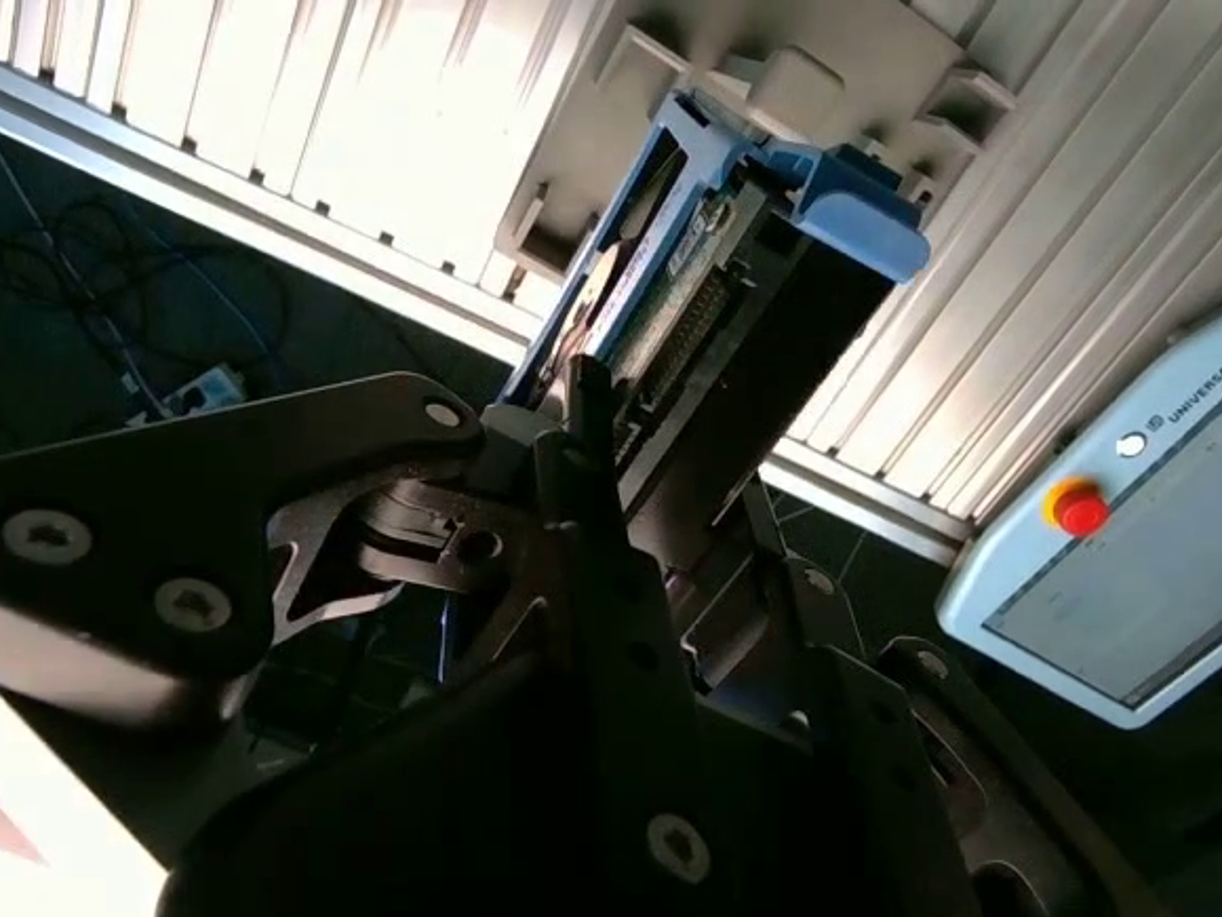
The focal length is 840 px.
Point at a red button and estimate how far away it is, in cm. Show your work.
Pixel: (1079, 511)
Opposite edges: (1063, 493), (1099, 529)
Apparent span = √((1099 − 1063)² + (529 − 493)²) = 51 px
Physical span ≈ 3.1 cm
Depth = focal length × physical span ÷ apparent span = 840 × 3.1 ÷ 51 = 51.1 cm
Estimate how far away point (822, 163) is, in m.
0.11
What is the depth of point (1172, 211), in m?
0.48
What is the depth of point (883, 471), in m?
0.57
